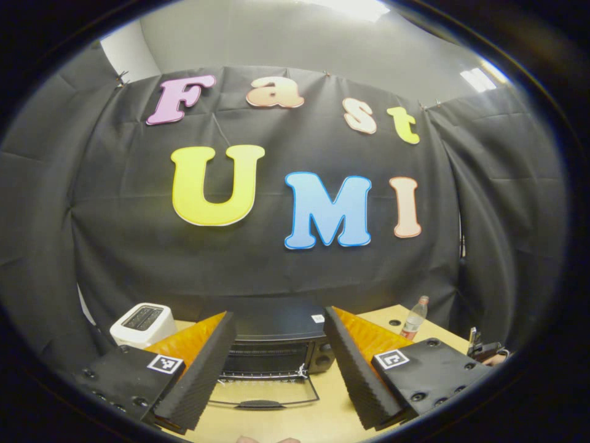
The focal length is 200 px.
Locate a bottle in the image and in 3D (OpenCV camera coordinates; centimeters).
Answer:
[413,319], at (37.7, 33.2, 44.9)

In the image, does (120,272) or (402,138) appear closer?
(120,272)

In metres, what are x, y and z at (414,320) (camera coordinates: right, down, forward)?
(0.379, 0.333, 0.447)

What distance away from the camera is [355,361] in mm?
70

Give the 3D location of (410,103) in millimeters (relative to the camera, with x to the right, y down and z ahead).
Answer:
(784, -870, 886)

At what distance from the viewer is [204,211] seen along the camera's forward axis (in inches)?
25.11

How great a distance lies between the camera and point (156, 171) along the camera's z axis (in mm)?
596

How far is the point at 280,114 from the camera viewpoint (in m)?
0.712

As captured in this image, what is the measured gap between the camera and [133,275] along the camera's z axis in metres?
0.560

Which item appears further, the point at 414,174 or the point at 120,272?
the point at 414,174

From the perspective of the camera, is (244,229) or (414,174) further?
(414,174)

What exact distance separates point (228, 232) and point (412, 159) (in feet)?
3.231

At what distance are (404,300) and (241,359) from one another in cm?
85.1

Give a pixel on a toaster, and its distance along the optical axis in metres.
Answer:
(143,323), 0.337 metres

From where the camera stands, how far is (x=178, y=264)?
615 mm

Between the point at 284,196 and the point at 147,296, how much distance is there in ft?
2.388

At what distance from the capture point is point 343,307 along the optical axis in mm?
766

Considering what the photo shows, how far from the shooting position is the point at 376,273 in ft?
2.613

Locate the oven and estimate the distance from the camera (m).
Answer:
(273, 351), 0.454 m

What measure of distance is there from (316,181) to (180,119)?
65.2 cm
